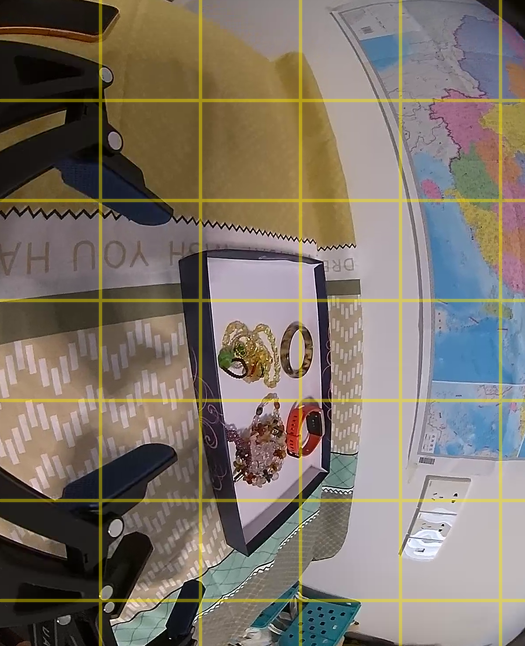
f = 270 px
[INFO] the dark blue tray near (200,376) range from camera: 20 centimeters
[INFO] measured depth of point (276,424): 27 centimeters
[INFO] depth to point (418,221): 32 centimeters
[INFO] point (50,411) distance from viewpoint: 12 centimeters
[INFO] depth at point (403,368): 37 centimeters
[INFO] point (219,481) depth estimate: 20 centimeters
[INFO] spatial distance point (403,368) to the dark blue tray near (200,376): 32 centimeters
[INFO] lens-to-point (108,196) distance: 8 centimeters
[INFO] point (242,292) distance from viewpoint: 25 centimeters
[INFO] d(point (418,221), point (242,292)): 29 centimeters
